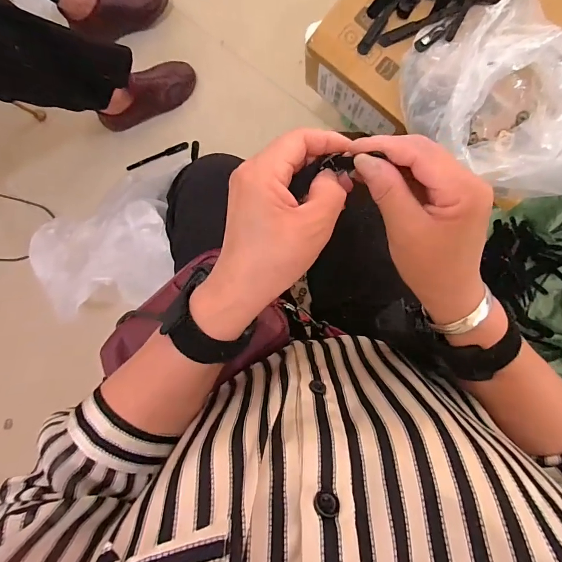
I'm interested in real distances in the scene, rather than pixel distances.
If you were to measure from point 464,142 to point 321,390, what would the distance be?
14.22 inches

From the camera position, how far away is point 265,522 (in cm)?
16.5

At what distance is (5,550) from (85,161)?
85.8cm

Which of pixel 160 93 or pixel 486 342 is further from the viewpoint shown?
pixel 160 93

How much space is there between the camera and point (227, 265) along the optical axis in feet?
0.721

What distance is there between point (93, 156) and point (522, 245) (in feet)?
3.277

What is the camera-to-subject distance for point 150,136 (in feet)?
2.858

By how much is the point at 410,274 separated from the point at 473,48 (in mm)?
350

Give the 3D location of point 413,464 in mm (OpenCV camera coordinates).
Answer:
(86, 114, 232)

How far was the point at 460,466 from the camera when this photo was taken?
0.226 m

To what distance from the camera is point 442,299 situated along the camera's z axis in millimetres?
227

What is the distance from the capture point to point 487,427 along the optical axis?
245 millimetres

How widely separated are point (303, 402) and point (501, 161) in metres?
0.397

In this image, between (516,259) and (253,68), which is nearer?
(516,259)

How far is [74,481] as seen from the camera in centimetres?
24.3

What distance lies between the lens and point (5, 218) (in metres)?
0.909

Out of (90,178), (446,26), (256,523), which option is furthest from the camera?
(90,178)

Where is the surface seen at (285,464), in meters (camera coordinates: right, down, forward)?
(0.004, 0.086, 0.180)

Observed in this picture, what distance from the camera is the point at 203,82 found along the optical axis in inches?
32.18

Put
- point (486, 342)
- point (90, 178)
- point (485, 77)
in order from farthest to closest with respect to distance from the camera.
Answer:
point (90, 178) → point (485, 77) → point (486, 342)

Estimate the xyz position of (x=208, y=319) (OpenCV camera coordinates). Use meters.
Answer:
(-0.043, 0.022, 0.226)

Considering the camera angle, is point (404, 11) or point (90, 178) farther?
point (90, 178)
